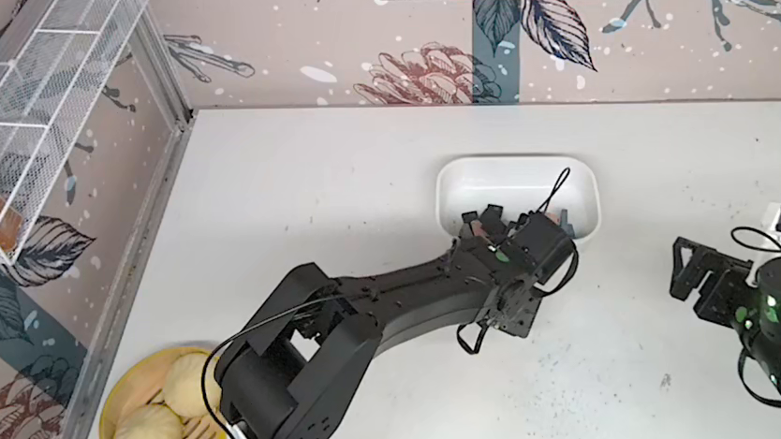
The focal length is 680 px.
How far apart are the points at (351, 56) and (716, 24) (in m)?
0.641
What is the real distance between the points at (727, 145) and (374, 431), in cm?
75.3
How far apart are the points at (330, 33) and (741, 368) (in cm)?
82.7
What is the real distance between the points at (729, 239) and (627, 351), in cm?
37.3
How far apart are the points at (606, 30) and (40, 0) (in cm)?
84.5
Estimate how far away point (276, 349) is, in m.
0.531
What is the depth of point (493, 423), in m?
0.873
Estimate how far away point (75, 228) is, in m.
0.970
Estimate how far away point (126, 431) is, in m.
0.799
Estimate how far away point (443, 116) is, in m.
1.271
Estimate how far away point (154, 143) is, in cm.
122.7
